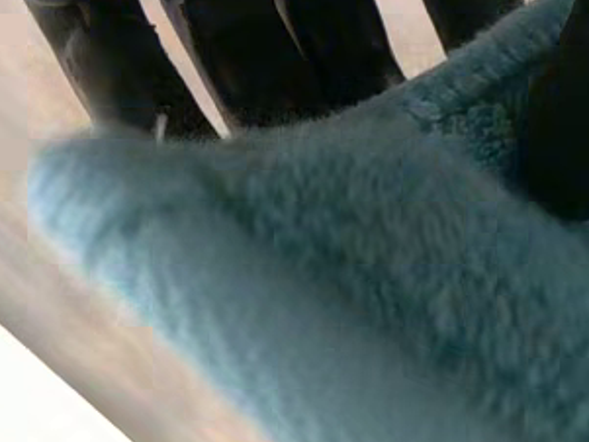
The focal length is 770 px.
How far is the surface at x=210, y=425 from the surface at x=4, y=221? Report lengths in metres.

0.240m.

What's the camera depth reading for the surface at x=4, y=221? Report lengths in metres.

0.654m.

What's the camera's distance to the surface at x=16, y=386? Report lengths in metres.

0.649m.

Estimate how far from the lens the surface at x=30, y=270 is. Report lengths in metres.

0.660m.

